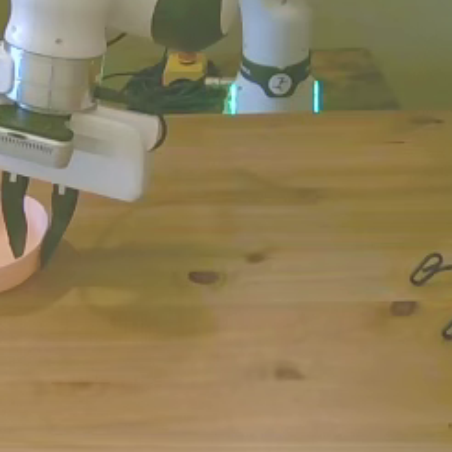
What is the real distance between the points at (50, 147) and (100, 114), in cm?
5.7
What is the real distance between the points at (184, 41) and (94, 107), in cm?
9.8
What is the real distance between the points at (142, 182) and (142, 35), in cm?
13.5
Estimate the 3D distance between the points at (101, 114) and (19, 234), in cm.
16.2
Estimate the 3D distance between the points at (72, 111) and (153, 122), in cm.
7.1
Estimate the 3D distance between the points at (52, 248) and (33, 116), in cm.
14.0
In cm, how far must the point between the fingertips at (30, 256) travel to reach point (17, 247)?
1.6
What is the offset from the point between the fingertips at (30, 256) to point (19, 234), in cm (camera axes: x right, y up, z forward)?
-0.9, 2.2, -0.8
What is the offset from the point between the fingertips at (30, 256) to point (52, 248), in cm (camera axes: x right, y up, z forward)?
2.5, 1.0, -2.1
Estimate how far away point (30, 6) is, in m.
0.582
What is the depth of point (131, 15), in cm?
64.7
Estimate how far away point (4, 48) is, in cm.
61.6
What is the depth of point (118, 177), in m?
0.647
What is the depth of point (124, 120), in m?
0.629
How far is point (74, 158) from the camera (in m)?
0.650
